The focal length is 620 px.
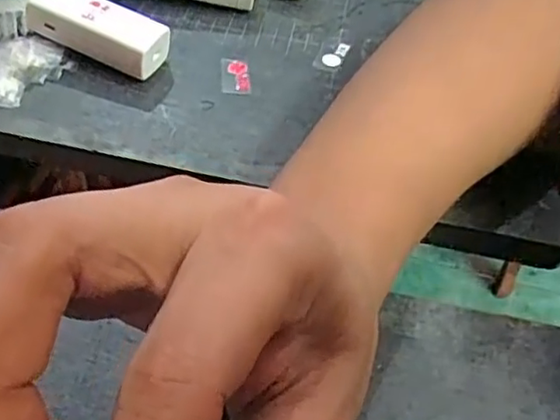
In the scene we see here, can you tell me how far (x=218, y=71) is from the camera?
14.07 inches

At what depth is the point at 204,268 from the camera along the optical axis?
12.5 centimetres

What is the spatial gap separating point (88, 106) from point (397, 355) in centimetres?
20.0

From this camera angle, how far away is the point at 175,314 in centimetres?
11.7

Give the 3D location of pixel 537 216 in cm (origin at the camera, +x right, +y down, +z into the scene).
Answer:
(12.1, 0.2, 31.4)

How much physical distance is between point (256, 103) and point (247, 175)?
0.184 feet

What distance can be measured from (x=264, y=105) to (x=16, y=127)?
0.133m

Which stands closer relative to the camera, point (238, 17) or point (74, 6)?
point (74, 6)

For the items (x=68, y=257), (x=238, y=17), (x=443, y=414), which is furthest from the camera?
(x=238, y=17)

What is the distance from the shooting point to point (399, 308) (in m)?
0.269

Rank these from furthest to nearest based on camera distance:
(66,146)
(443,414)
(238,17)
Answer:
(238,17)
(66,146)
(443,414)

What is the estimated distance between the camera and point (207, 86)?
1.131 ft

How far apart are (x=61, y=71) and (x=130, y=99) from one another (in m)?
0.048

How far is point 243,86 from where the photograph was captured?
0.352 meters

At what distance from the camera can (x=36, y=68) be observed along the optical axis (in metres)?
0.332

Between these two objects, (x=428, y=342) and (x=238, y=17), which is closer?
(x=428, y=342)

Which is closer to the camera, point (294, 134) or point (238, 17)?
point (294, 134)

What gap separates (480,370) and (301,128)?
0.147 m

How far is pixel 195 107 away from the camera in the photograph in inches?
13.16

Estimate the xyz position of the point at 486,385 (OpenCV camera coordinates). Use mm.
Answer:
(78, 67, 253)

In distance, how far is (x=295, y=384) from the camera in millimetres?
156

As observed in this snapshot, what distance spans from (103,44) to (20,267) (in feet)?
0.839

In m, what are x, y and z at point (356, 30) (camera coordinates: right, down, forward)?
(0.047, -0.114, 0.398)
